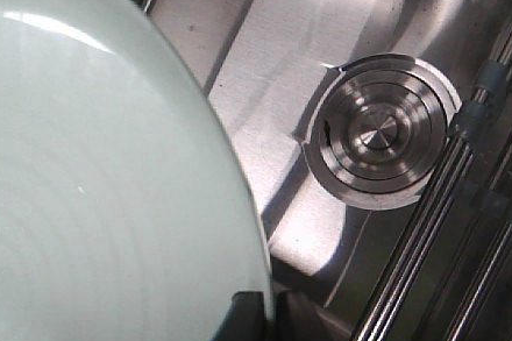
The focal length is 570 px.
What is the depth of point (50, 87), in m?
0.144
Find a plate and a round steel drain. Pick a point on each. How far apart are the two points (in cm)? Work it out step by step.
Plate: at (83, 240), depth ~ 14.3 cm
Round steel drain: at (378, 126), depth ~ 50.1 cm
Gap in the image plane ~ 15.4 cm
Depth gap = 50.1 - 14.3 = 35.8 cm
Total distance = sqrt(gap in the image plane**2 + depth gap**2) = sqrt(15.4**2 + 35.8**2) = 39.0 cm
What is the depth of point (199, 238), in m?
0.135
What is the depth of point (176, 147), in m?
0.135
